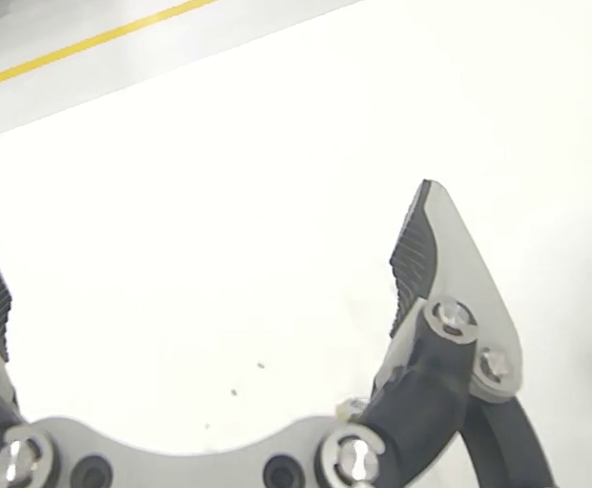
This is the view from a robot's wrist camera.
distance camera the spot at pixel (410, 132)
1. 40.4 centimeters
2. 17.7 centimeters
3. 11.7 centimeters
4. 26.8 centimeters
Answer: 1
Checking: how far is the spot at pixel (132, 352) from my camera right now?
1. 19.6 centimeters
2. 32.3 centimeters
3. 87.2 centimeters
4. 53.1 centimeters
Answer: 2
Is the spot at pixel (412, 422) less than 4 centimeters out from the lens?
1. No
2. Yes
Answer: 1
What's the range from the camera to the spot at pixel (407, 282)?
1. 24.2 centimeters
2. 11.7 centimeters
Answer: 2
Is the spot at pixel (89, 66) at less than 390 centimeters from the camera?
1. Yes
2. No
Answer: 1
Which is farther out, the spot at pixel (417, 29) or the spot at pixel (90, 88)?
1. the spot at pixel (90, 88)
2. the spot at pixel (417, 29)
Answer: 1
